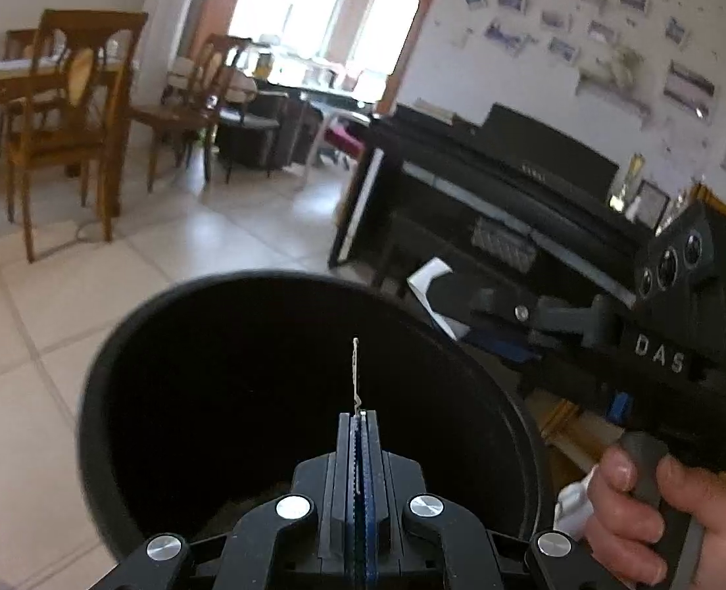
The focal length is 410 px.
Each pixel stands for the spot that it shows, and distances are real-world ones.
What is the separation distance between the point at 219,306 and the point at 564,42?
1970mm

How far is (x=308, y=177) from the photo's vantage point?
3.004 metres

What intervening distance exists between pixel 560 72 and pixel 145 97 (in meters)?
2.696

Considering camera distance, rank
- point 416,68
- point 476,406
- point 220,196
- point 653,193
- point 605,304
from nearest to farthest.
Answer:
point 605,304 → point 476,406 → point 653,193 → point 416,68 → point 220,196

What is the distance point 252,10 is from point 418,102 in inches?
99.48

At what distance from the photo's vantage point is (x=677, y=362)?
0.095 metres

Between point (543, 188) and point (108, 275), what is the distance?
1.608 metres

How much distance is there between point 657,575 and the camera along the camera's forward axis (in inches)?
3.79

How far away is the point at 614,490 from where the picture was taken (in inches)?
5.08

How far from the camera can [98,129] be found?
50.48 inches

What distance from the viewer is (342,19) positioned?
3593 mm

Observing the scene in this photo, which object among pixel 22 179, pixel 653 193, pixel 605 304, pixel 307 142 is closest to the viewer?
pixel 605 304

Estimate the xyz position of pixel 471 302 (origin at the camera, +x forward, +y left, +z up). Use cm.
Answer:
(14.0, -3.8, -0.2)

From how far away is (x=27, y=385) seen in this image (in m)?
0.785

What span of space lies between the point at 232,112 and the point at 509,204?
1858 mm

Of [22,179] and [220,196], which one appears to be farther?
[220,196]

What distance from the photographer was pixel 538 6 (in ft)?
4.707

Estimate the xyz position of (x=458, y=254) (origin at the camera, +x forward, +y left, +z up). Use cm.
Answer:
(128.6, -30.6, 13.2)

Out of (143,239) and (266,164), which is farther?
(266,164)

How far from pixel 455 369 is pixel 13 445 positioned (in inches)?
38.97

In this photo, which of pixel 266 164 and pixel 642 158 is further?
pixel 266 164

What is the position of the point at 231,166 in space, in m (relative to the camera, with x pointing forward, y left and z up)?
(2.499, 0.859, 0.864)

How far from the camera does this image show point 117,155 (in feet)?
4.656
